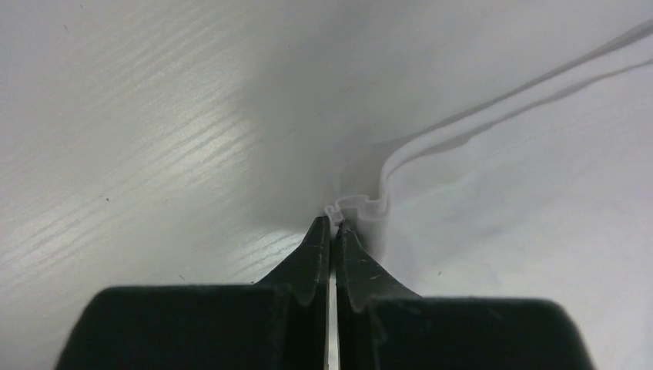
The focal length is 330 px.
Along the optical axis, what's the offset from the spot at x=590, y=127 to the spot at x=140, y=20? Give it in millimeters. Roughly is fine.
-38 mm

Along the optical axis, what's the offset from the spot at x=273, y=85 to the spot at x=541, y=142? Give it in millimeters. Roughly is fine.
24 mm

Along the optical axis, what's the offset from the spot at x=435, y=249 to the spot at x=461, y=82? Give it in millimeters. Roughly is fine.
-29 mm

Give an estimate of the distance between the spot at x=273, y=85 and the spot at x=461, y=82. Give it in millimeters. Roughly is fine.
75 mm

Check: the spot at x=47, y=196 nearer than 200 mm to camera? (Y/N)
Y

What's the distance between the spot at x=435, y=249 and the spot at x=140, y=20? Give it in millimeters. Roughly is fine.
153 mm

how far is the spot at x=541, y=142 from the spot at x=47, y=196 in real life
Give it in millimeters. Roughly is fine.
208 mm

